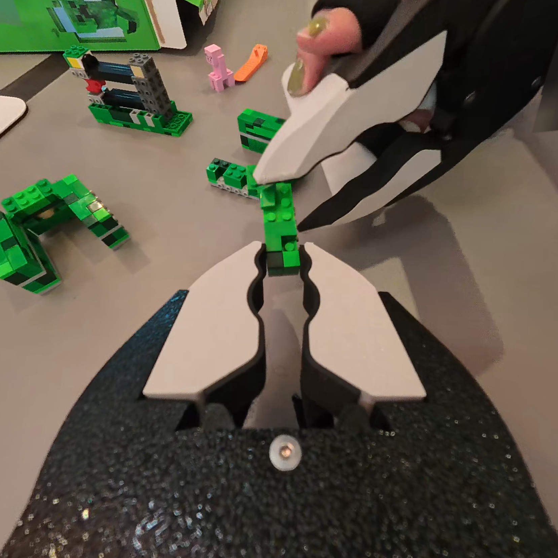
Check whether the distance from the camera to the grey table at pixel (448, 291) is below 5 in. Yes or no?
No

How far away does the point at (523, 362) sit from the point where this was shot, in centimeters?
16.2 cm from the camera.

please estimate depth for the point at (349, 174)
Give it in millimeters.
172 mm from the camera.

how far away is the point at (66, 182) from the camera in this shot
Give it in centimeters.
Around 18.8 cm.

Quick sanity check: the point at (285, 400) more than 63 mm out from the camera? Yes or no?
Yes

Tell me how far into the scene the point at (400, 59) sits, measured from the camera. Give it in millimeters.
That's 98 mm.

